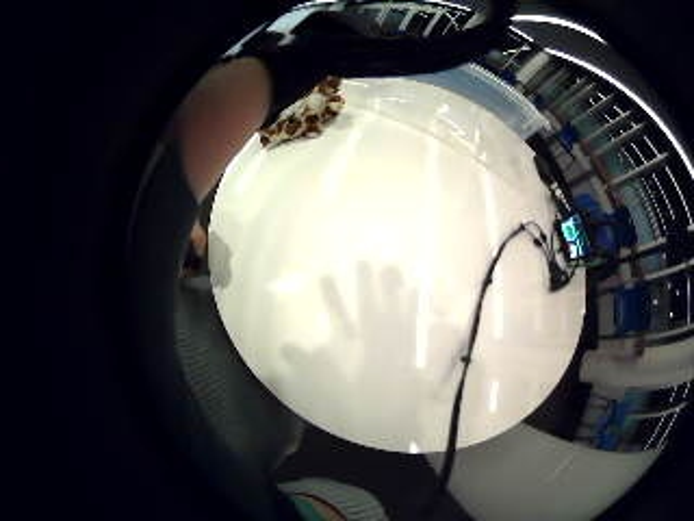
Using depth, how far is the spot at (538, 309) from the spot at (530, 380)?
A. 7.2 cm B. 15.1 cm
B. 15.1 cm
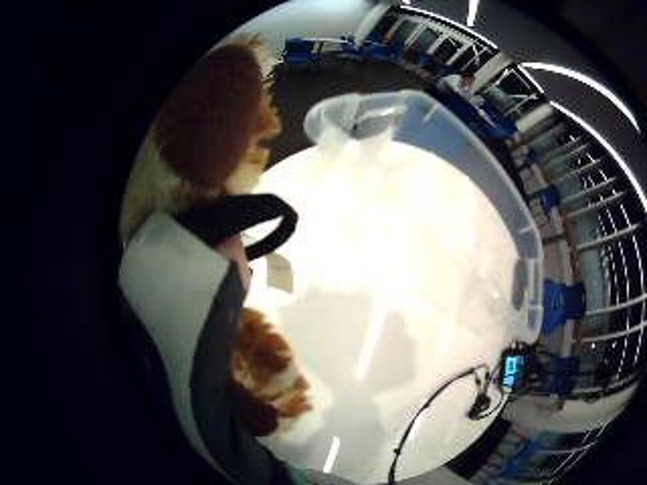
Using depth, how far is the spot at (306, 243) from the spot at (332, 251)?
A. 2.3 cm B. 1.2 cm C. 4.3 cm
C. 4.3 cm
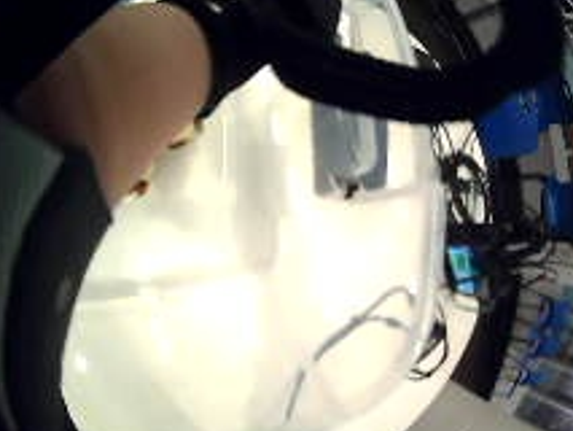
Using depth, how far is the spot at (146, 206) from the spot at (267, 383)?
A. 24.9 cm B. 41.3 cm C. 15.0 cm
A. 24.9 cm
